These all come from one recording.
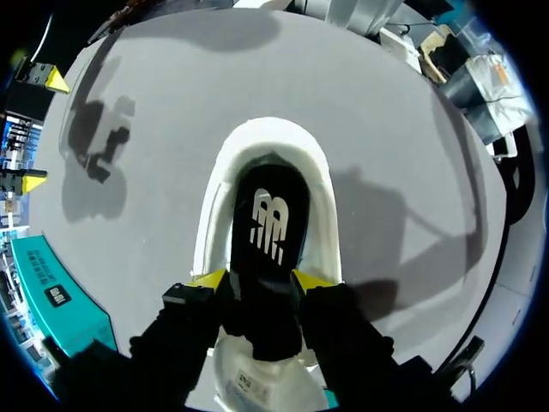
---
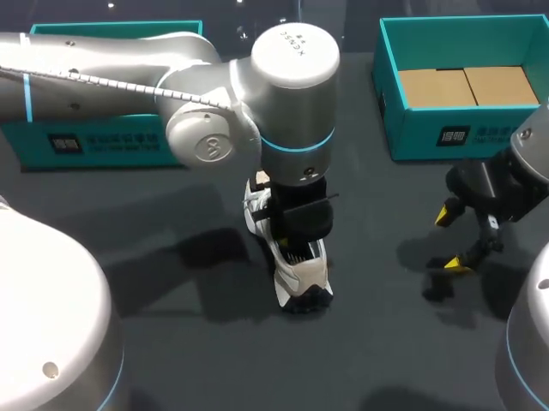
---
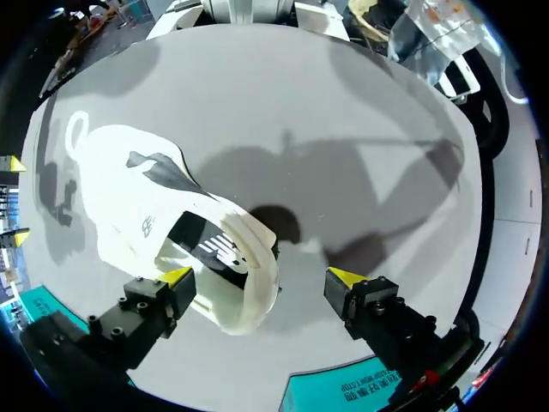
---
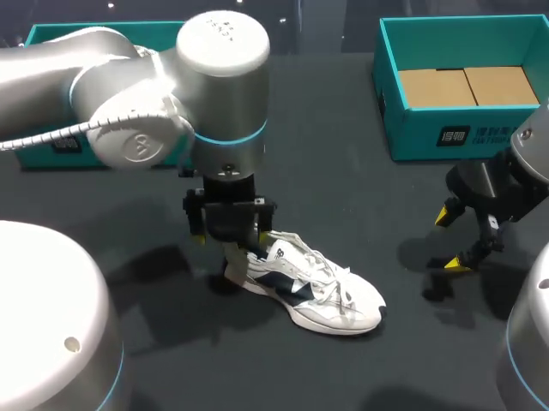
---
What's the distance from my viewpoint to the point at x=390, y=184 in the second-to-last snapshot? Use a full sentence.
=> The depth at the point at x=390, y=184 in the second-to-last snapshot is 0.219 m.
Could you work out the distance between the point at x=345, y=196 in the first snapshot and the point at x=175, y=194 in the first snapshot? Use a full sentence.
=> The 3D distance between the point at x=345, y=196 in the first snapshot and the point at x=175, y=194 in the first snapshot comes to 0.186 m.
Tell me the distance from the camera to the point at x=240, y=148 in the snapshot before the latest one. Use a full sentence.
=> The point at x=240, y=148 in the snapshot before the latest one has a depth from the camera of 0.202 m.
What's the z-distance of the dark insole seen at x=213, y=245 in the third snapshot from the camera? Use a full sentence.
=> Seen from the camera, the dark insole seen at x=213, y=245 in the third snapshot lies at a depth of 0.195 m.
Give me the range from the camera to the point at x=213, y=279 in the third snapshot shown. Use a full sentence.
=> Seen from the camera, the point at x=213, y=279 in the third snapshot shown lies at a depth of 0.190 m.
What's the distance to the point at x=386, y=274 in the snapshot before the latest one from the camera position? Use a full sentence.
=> The depth at the point at x=386, y=274 in the snapshot before the latest one is 0.223 m.
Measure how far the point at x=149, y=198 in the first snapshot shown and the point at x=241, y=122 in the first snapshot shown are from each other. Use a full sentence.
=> The 3D distance between the point at x=149, y=198 in the first snapshot shown and the point at x=241, y=122 in the first snapshot shown comes to 0.140 m.
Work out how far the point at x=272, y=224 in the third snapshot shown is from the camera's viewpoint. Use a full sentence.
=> Seen from the camera, the point at x=272, y=224 in the third snapshot shown lies at a depth of 0.208 m.
